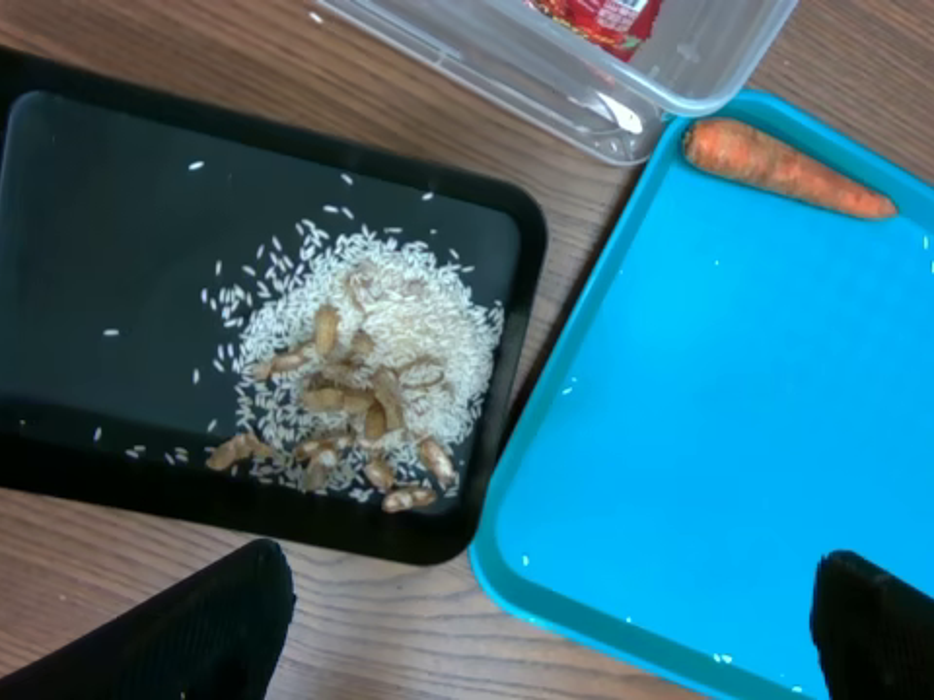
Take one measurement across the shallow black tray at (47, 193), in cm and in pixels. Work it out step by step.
True span ≈ 19.7 cm
Opposite edges: (169, 515), (244, 115)
Span in the image = √((244 - 169)² + (515 - 115)²) = 407 px
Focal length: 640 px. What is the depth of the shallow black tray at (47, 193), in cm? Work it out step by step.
Depth = focal length × true span / span in the image = 640 × 19.7 / 407 = 31.0 cm
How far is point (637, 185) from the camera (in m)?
0.314
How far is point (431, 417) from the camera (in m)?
0.327
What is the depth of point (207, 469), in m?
0.323
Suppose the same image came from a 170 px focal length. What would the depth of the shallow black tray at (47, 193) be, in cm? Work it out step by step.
Depth = focal length × true span / span in the image = 170 × 19.7 / 407 = 8.2 cm
